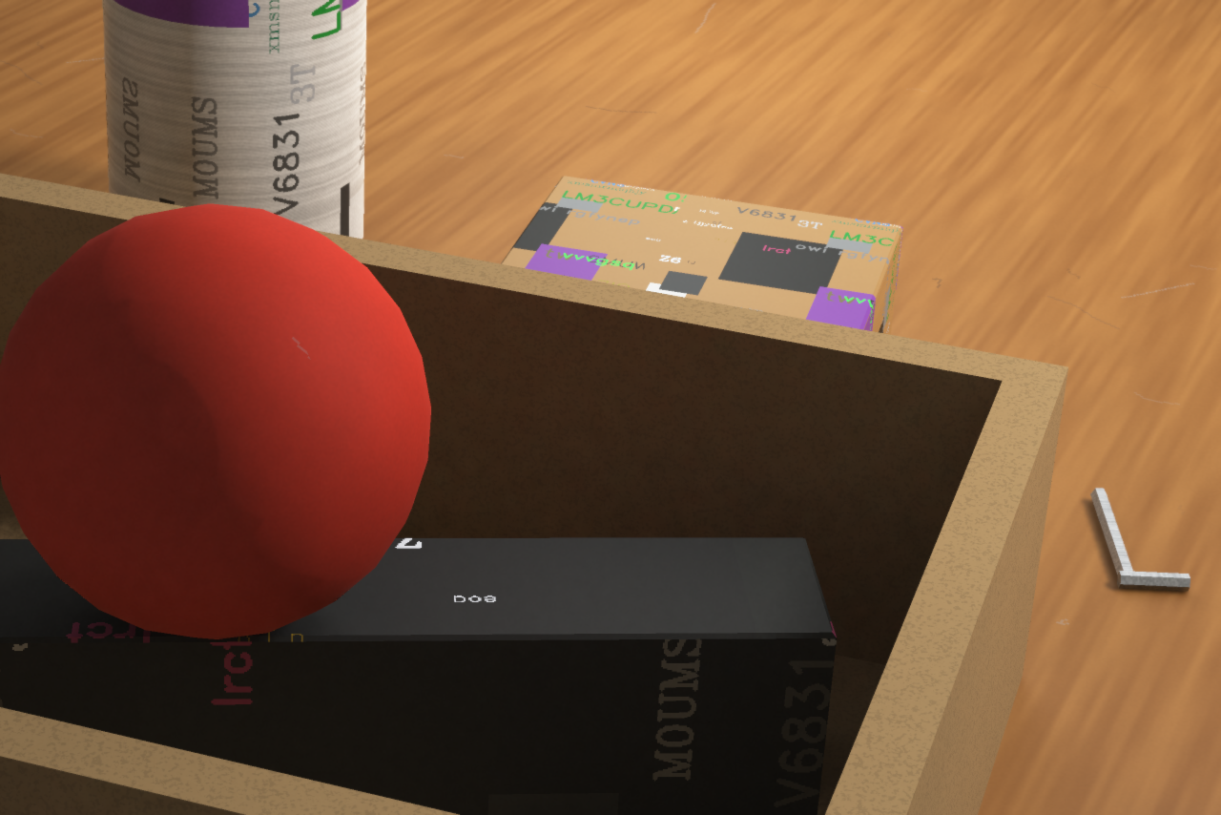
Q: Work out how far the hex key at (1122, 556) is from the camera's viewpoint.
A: 24.5 inches.
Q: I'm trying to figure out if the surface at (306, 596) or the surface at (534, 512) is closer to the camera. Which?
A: The surface at (306, 596).
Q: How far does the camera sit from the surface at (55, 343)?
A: 17.9 inches.
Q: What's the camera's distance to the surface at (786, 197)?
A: 31.9 inches.
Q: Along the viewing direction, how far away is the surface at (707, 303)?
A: 22.2 inches.
